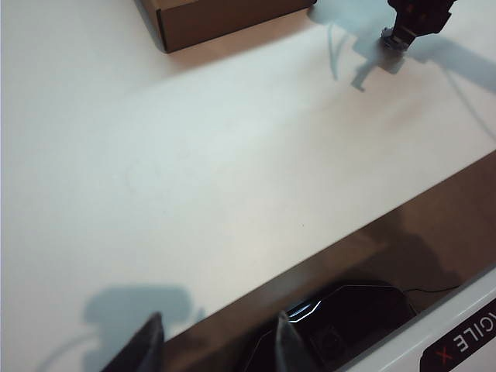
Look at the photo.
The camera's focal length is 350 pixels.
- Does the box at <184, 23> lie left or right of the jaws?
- Left.
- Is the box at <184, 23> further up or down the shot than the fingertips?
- Up.
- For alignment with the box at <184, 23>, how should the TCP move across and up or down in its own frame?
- 6.9 centimetres to the left, 4.9 centimetres up.
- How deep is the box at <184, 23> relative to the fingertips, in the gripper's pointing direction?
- ~35.2 centimetres.
